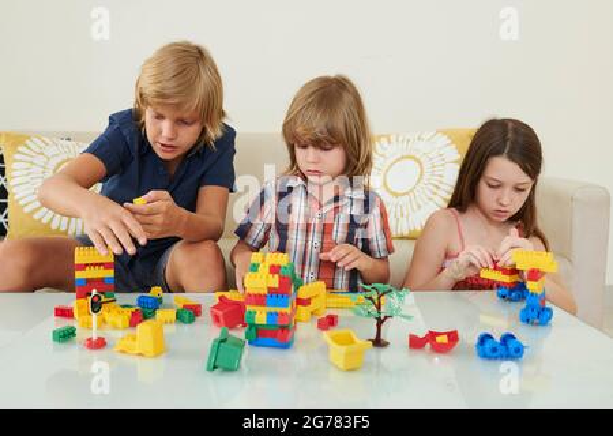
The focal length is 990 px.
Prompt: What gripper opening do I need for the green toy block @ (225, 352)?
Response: From the image, the width of the green toy block @ (225, 352) is estimated at 0.06 meters.

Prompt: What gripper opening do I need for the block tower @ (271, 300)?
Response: From the image, the width of the block tower @ (271, 300) is estimated at 0.08 meters.

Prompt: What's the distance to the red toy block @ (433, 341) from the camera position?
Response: By my estimate, the red toy block @ (433, 341) is 1.58 meters from the camera.

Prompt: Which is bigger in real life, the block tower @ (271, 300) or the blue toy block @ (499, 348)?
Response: Size-wise, of the block tower @ (271, 300) and the blue toy block @ (499, 348), the bigger one is the block tower.

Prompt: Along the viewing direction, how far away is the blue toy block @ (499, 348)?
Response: From the viewpoint of this photo, the blue toy block @ (499, 348) is 1.54 meters away.

